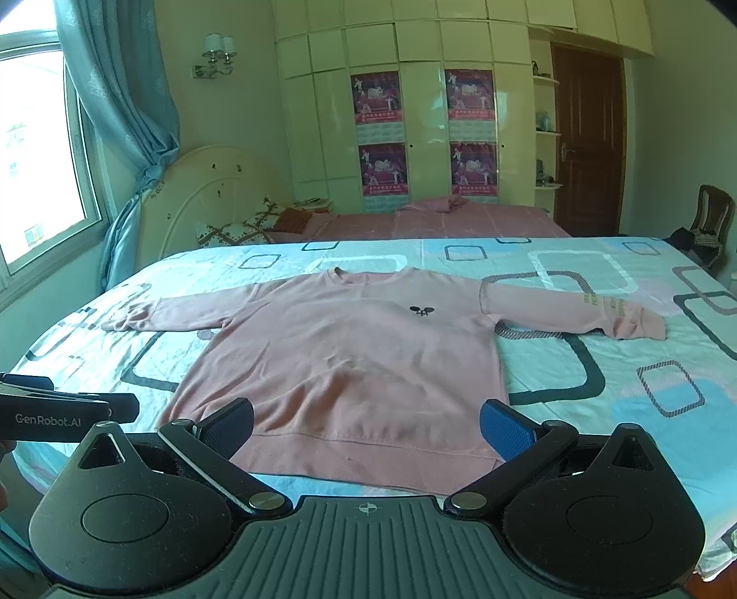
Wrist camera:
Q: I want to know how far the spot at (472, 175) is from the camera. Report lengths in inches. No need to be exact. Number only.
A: 101
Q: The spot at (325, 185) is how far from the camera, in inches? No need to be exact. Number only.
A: 111
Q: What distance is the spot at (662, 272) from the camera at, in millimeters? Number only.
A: 644
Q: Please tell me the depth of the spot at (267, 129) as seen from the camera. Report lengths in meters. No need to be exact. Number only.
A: 2.26
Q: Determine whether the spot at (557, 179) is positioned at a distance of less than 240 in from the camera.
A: yes
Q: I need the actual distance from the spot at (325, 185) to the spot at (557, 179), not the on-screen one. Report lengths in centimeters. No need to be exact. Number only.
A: 222
